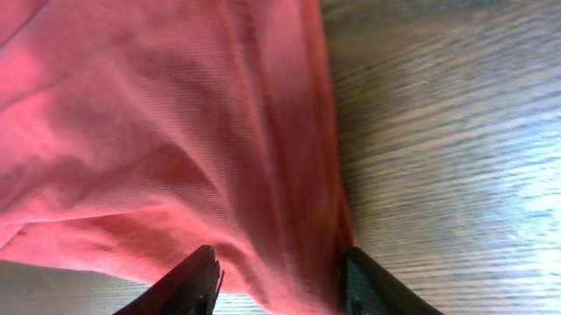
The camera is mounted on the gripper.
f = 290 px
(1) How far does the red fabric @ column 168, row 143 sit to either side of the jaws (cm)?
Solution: 4.2 cm to the left
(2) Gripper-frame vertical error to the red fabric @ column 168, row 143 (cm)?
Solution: 3.0 cm up
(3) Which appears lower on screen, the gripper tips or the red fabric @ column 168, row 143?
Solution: the gripper tips
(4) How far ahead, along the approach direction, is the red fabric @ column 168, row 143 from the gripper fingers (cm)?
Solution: 3.0 cm
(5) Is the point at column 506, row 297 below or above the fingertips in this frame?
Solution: below
